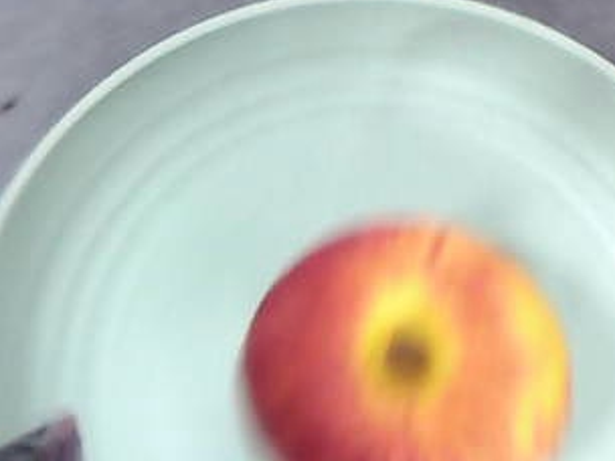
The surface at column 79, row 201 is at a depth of 10.3 inches.
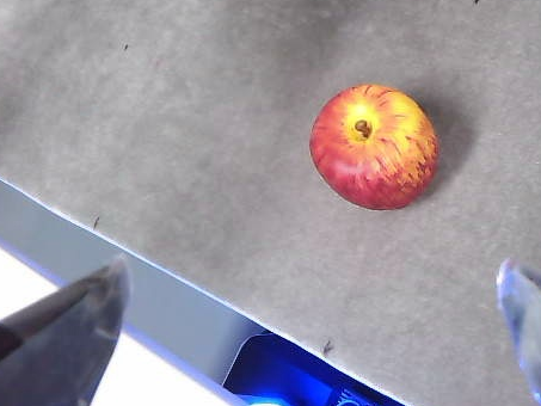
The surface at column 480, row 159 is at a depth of 12.7 inches.
